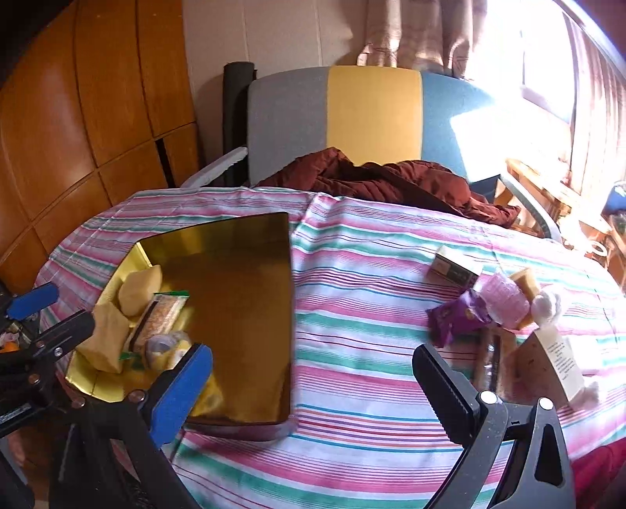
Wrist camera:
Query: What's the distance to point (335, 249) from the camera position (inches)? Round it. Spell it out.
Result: fourteen inches
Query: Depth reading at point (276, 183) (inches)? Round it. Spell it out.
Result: twenty-four inches
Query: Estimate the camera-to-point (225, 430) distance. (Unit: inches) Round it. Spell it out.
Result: six inches
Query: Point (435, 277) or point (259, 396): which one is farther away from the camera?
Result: point (435, 277)
